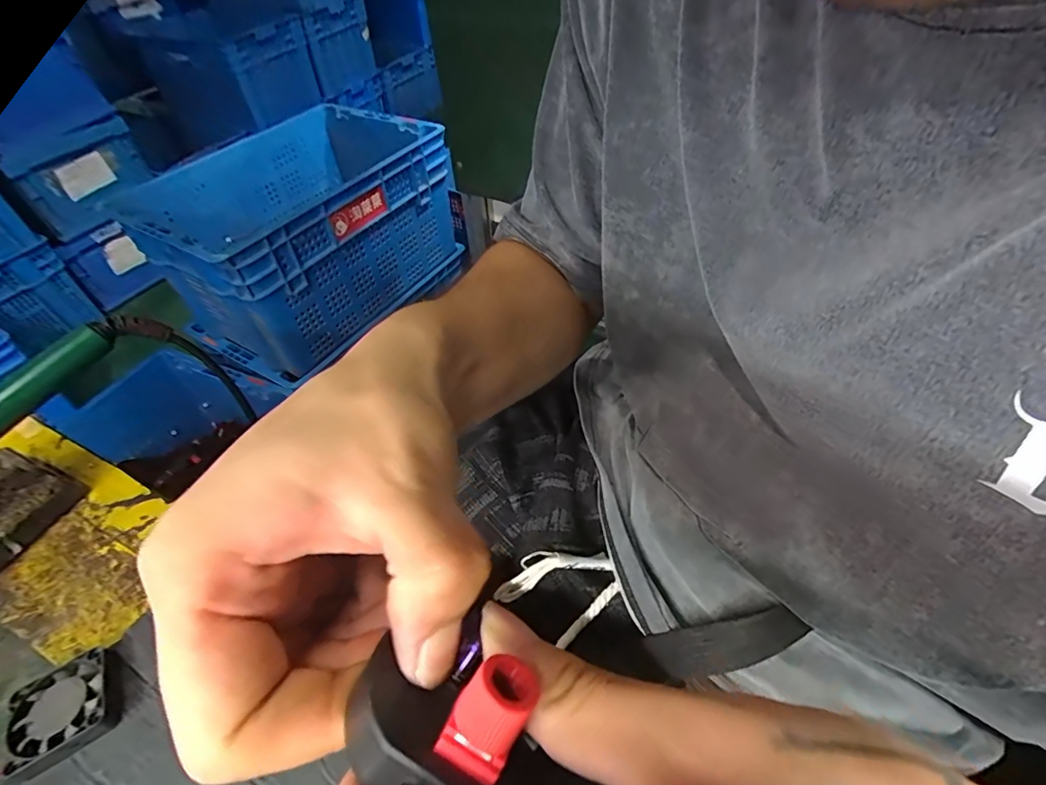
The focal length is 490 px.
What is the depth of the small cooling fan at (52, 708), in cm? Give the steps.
Opposite edges: (0, 772), (120, 702)
Real size: about 6.5 cm
Size in pixels = sqrt((120 - 0)^2 + (772 - 702)^2) = 139 px
Depth = focal length * real size / size in pixels = 490 * 6.5 / 139 = 22.9 cm
